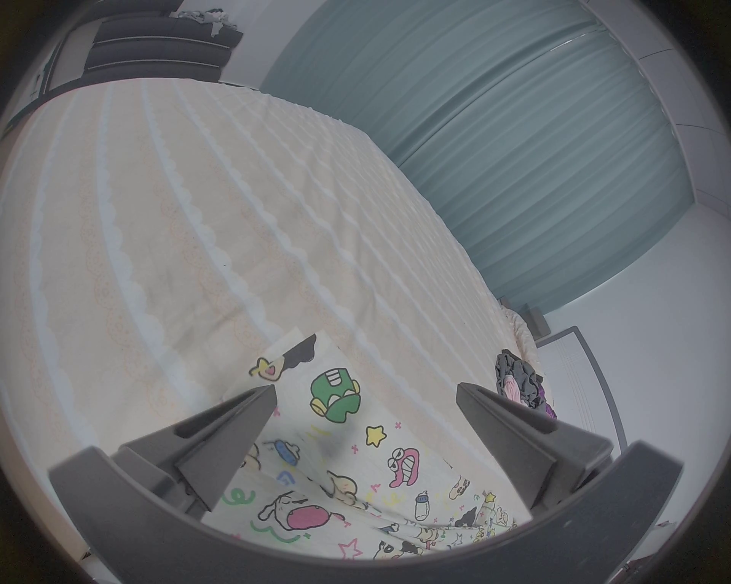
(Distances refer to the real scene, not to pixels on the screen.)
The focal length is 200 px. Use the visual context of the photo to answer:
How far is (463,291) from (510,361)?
290 millimetres

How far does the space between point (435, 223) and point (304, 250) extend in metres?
0.819

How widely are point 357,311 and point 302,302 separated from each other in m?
0.071

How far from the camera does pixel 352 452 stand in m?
0.143

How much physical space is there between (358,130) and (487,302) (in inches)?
45.80

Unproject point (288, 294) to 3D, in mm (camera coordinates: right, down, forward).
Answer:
(-73, 2, 181)

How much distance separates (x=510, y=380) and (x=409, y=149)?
4.675 ft

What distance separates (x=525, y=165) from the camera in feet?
3.070

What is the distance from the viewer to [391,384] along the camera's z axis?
0.215 metres

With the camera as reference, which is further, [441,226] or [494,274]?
[494,274]

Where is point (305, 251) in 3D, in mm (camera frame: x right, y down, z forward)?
(-70, -48, 223)

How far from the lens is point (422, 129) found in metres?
1.060

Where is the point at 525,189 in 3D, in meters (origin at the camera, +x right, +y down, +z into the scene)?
(1.092, -0.701, 1.012)

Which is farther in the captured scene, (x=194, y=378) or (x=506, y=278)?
(x=506, y=278)

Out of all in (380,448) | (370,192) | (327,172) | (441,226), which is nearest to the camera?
(380,448)

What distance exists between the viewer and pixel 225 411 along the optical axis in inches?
2.40

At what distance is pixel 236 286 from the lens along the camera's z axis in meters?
0.148

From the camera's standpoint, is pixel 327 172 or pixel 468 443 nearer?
pixel 468 443

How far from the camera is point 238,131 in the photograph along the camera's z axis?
9.41 inches

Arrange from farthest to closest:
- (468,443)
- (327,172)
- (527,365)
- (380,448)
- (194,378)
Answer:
(527,365), (327,172), (468,443), (380,448), (194,378)

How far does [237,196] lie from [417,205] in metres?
0.763

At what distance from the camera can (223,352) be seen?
4.67 inches

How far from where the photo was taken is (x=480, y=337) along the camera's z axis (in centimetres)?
53.4
